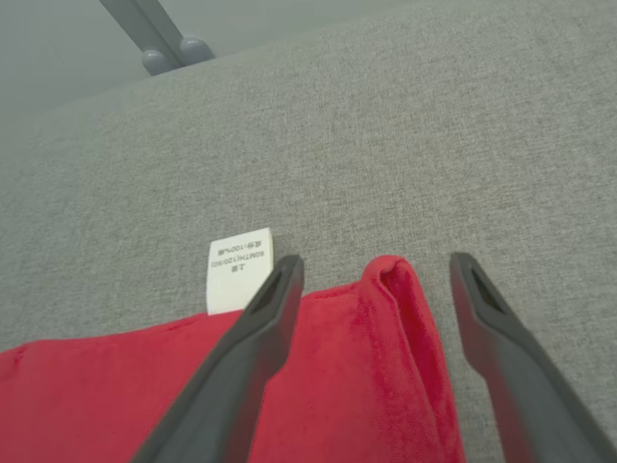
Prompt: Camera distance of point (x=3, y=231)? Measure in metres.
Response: 0.239 m.

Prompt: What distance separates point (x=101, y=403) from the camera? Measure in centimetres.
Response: 15.6 cm.

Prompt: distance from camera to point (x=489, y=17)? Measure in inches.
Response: 8.0 in.

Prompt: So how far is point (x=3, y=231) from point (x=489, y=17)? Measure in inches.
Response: 12.4 in.

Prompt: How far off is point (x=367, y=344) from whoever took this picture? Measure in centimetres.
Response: 12.8 cm.

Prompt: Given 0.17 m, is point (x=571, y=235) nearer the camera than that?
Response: Yes.

